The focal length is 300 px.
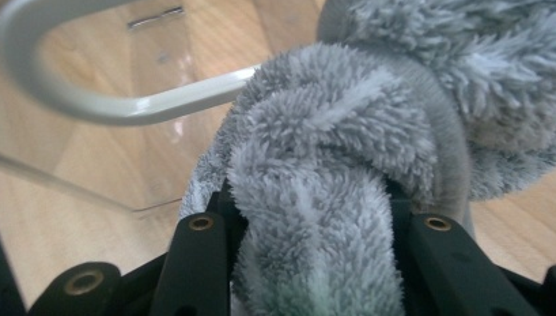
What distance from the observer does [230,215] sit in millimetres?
78

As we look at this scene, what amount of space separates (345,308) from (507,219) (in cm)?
13.4

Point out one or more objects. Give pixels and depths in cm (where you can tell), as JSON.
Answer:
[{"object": "grey fluffy cloth", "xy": [340, 172], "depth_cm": 7.4}, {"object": "clear end wall", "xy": [89, 97]}]

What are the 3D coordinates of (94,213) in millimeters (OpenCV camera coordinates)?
(-111, 33, 176)

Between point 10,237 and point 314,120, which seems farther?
point 10,237

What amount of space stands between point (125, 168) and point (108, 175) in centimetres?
1.2

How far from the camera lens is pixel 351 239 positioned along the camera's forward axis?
68 mm

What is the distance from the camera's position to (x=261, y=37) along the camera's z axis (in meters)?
0.214

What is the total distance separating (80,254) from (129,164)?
5.8cm

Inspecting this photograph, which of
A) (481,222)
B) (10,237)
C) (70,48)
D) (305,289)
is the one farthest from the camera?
(70,48)

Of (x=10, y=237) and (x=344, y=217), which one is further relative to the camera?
(x=10, y=237)

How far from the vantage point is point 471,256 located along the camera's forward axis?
0.197 feet

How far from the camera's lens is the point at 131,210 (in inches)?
6.86

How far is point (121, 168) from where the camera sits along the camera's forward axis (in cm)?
18.6

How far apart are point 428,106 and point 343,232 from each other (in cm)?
3.9

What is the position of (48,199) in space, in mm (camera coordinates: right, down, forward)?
(-145, 26, 183)

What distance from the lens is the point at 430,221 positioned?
73 mm

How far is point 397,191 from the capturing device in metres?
0.078
